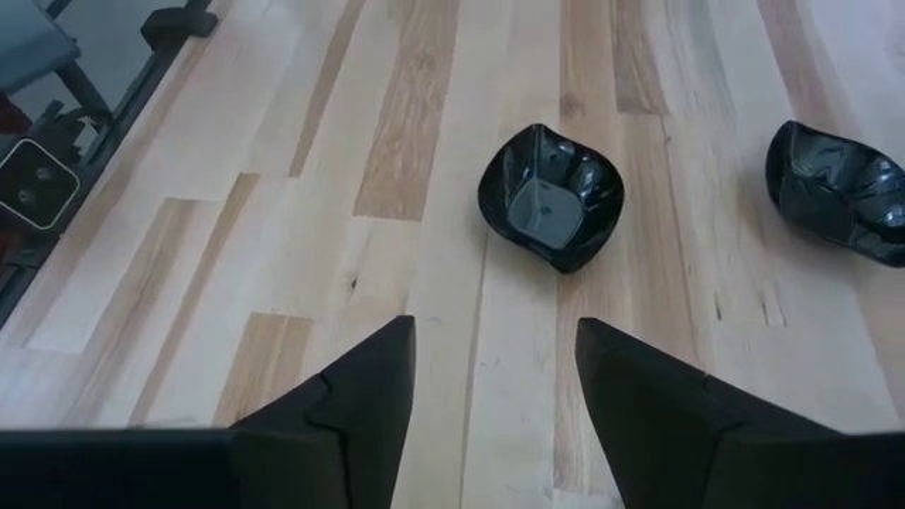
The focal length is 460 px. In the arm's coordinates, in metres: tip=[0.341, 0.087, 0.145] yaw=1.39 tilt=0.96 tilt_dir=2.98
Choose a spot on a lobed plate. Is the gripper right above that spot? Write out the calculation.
Lobed plate: at (842, 168)
Where the gripper would land: (478, 458)
Gap right in the picture: about 0.232 m
Gap up in the picture: about 0.164 m
Picture right, in the arm's axes = (cos(yaw), sin(yaw)) = (cos(1.39), sin(1.39)) = (0.180, 0.984)
Picture up, in the arm's axes = (-sin(yaw), cos(yaw)) = (-0.984, 0.180)
Move = gap right * picture right + gap up * picture up = 0.232 * (0.180, 0.984) + 0.164 * (-0.984, 0.180) = (-0.120, 0.258) m
Goal = tip + move = (0.341, 0.087) + (-0.120, 0.258) = (0.221, 0.345) m
Distance to move = sqrt((-0.120)^2 + 0.258^2) = 0.285 m
Lined up (within 0.02 m)? 0.285 >= 0.02, so no
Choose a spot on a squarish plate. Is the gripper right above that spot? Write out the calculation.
Squarish plate: at (550, 197)
Where the gripper would land: (478, 458)
Gap right in the picture: about 0.050 m
Gap up in the picture: about 0.156 m
Picture right, in the arm's axes = (cos(yaw), sin(yaw)) = (cos(1.39), sin(1.39)) = (0.180, 0.984)
Picture up, in the arm's axes = (-sin(yaw), cos(yaw)) = (-0.984, 0.180)
Move = gap right * picture right + gap up * picture up = 0.050 * (0.180, 0.984) + 0.156 * (-0.984, 0.180) = (-0.145, 0.077) m
Goal = tip + move = (0.341, 0.087) + (-0.145, 0.077) = (0.196, 0.164) m
Distance to move = sqrt((-0.145)^2 + 0.077^2) = 0.164 m
Lined up (within 0.02 m)? 0.164 >= 0.02, so no
